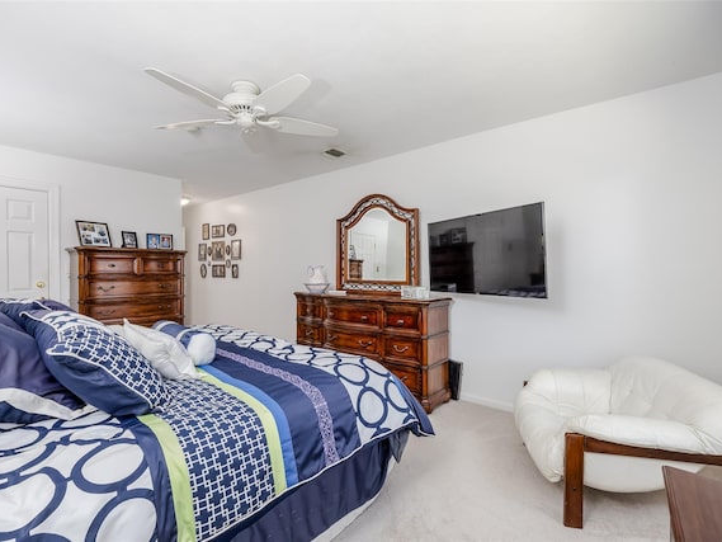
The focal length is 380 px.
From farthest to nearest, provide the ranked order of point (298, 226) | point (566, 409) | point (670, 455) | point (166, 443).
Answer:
point (298, 226), point (566, 409), point (670, 455), point (166, 443)

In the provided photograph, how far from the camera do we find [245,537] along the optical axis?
1368mm

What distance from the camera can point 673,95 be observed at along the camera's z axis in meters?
2.51

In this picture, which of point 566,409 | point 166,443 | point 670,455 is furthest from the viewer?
point 566,409

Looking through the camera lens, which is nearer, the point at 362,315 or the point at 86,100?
the point at 86,100

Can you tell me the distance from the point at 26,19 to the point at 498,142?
10.3ft

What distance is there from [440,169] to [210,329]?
2489 millimetres

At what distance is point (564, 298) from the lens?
9.69ft

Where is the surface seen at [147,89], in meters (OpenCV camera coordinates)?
(-1.39, -1.18, 2.46)

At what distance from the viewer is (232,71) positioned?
2.21 metres

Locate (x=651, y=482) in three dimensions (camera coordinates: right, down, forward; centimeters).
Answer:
(131, 96, 171)

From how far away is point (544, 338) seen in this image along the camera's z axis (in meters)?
3.05

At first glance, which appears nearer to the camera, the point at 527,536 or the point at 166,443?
the point at 166,443

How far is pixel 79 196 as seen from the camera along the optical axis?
4091 mm

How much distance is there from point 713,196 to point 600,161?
2.27ft

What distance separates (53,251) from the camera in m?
3.89

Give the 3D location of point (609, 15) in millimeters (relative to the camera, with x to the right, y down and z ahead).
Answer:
(1191, -1222, 1810)

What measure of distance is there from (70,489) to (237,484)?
47 cm

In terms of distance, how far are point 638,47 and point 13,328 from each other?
3317 millimetres

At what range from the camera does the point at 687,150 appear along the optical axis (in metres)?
2.47

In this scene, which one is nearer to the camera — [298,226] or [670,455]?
[670,455]

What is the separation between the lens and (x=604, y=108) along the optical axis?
9.01ft

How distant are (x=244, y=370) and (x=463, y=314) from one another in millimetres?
2265
